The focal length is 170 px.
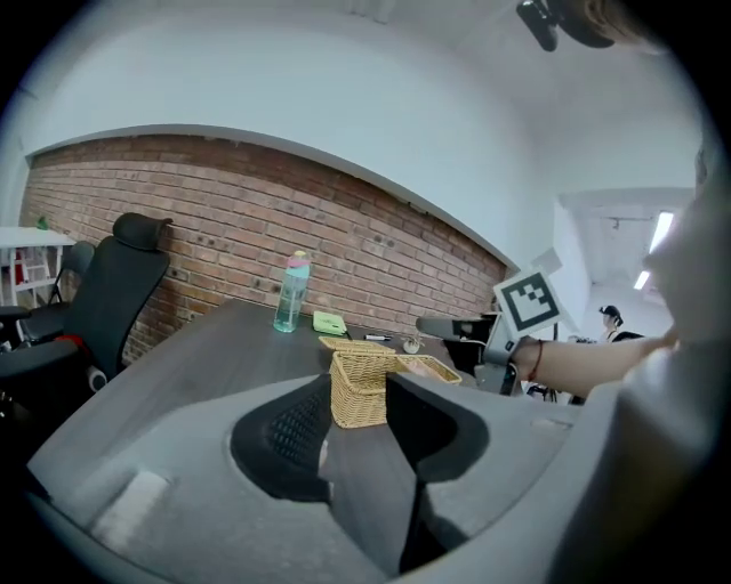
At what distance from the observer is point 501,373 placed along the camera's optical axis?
6.17 inches

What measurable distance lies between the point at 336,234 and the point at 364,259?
0.586 feet

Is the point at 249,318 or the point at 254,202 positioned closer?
the point at 249,318

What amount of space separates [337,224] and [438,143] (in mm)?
672

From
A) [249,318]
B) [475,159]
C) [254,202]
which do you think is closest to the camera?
[249,318]

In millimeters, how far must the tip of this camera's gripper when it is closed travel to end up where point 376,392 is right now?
187

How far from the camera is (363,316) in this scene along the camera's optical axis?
34.04 inches

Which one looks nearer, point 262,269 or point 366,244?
point 262,269

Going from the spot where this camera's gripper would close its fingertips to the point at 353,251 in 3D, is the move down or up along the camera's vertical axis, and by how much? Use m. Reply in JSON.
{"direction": "up", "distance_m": 0.229}

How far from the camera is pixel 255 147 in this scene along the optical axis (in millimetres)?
568

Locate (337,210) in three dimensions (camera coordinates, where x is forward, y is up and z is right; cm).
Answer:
(73.8, 35.7, -11.7)

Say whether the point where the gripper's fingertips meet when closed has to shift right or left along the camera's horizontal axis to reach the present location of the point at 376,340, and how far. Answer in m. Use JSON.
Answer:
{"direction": "right", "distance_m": 0.049}

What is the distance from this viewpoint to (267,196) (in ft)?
2.090

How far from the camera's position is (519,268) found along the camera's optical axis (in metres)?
1.060

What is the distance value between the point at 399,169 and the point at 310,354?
791mm

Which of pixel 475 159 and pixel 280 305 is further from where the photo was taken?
pixel 475 159

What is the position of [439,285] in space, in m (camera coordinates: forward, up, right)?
(0.980, 0.018, 0.453)

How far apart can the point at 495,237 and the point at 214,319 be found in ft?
4.696

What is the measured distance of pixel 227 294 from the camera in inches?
25.65

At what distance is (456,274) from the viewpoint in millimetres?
1010

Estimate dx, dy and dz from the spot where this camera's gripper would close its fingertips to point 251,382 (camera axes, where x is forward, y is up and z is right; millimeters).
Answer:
(171, -133, -228)

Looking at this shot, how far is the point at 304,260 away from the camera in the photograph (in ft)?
1.750

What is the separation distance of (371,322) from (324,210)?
0.591 meters

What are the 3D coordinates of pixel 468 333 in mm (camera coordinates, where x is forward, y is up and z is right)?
(194, -57, 133)

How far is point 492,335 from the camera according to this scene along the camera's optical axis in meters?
0.160

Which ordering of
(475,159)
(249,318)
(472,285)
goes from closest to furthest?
(249,318)
(475,159)
(472,285)

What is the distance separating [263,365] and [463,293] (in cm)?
115.6
